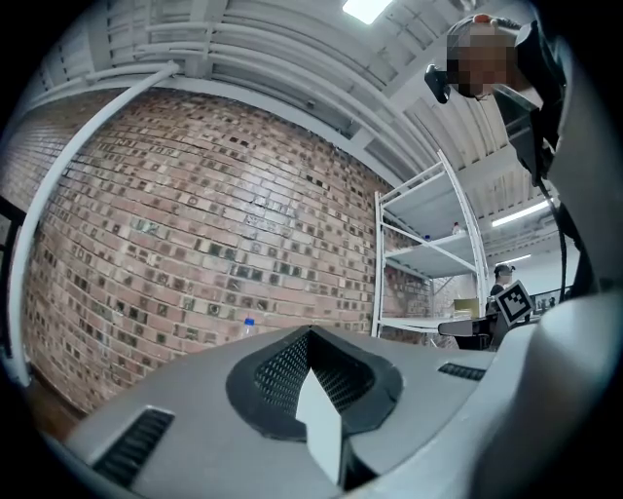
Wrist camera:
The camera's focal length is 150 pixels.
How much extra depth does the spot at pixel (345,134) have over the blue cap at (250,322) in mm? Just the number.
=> 1101
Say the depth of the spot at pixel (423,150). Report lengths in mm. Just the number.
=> 1181
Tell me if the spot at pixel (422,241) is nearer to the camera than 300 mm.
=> No.
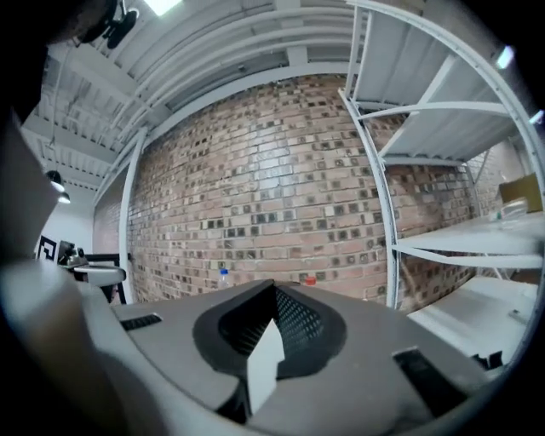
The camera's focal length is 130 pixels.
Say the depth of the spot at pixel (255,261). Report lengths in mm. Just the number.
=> 645
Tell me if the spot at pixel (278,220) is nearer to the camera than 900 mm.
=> Yes.
